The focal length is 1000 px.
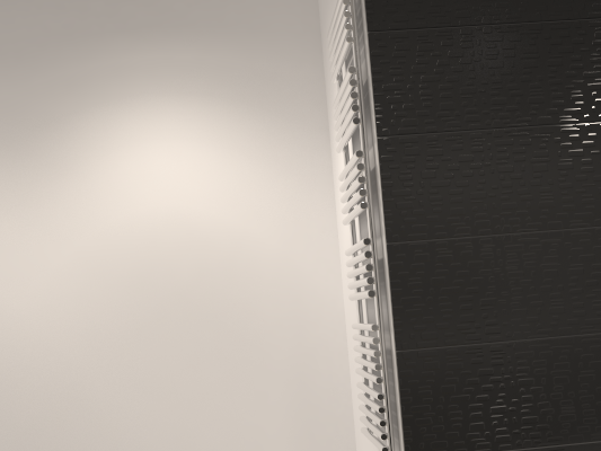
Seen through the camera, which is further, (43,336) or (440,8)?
(43,336)

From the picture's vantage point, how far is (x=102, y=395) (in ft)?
12.1

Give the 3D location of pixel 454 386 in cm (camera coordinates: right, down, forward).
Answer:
(40, 42, 257)

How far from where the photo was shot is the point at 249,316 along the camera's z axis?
3.74 metres

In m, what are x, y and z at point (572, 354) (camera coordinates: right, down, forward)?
(0.71, 0.34, 2.59)

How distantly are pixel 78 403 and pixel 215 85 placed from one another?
4.22ft

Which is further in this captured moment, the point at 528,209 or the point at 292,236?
the point at 292,236

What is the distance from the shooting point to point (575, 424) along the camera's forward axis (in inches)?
101

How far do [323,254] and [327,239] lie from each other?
0.06 metres

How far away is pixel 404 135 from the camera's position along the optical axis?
262 centimetres

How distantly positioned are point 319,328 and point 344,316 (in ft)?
0.34

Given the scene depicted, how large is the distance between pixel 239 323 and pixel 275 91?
887mm

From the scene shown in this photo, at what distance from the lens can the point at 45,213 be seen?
3.73m

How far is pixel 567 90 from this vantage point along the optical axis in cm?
265

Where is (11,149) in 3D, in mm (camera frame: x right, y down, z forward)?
(-1068, -281, 3742)

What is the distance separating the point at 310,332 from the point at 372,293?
114 cm

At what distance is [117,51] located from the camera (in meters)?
3.80

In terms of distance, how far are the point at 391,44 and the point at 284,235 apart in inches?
50.4

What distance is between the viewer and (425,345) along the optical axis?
8.43 feet

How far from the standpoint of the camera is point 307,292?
376 cm

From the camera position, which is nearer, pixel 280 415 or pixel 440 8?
pixel 440 8
